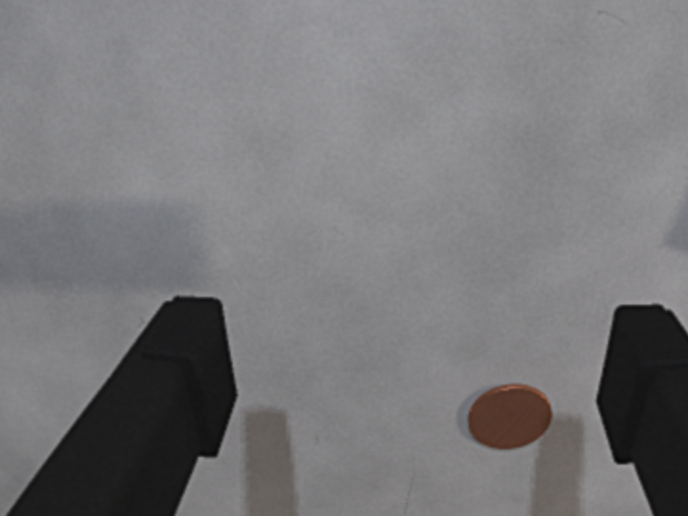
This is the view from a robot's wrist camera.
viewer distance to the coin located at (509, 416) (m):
0.18
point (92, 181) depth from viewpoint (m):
0.16
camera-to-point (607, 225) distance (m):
0.15
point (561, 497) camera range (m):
0.20
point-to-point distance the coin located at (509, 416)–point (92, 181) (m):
0.13
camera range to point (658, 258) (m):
0.16
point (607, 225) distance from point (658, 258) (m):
0.02
